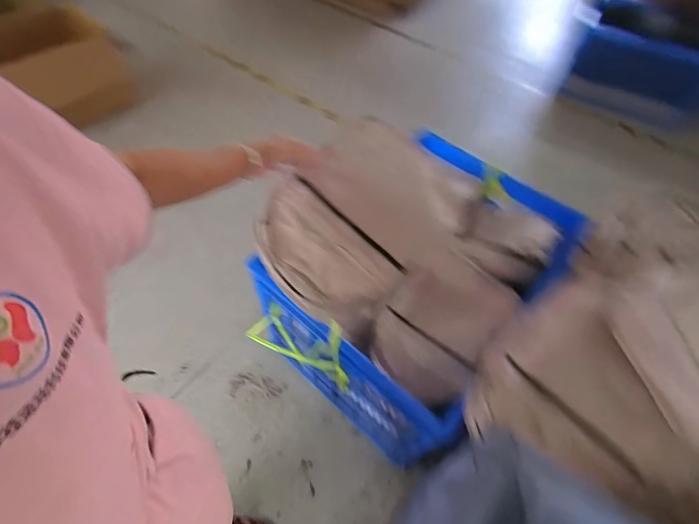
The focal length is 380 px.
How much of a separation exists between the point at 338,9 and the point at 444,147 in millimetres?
1766

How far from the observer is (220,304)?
1288 mm

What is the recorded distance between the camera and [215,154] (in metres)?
0.554

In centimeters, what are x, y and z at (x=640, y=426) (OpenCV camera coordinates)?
(50.0, 28.3, 65.9)

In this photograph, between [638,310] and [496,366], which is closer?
[638,310]

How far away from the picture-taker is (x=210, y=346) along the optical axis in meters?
1.278

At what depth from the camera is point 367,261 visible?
64.4cm

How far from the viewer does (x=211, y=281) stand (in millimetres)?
1282

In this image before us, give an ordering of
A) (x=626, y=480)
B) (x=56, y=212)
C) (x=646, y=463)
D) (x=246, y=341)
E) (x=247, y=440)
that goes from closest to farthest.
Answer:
1. (x=56, y=212)
2. (x=626, y=480)
3. (x=646, y=463)
4. (x=247, y=440)
5. (x=246, y=341)

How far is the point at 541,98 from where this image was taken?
2203 mm

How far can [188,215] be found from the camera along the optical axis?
123.8cm

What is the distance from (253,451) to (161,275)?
2.070ft

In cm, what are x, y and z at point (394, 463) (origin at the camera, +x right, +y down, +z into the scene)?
(13.3, 59.2, 112.7)

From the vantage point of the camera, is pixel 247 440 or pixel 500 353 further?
pixel 247 440

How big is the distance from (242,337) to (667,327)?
110.9 centimetres

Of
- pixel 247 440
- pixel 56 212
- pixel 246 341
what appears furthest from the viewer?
pixel 246 341

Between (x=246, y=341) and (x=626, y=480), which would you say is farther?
(x=246, y=341)

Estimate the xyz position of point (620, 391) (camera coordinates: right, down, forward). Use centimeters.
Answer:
(48.3, 23.2, 68.3)

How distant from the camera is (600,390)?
0.709 metres

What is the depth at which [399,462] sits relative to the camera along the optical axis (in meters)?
1.121

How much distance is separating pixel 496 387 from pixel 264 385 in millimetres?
773

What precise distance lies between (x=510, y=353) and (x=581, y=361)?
5.08 inches

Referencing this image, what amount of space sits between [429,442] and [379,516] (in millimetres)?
403
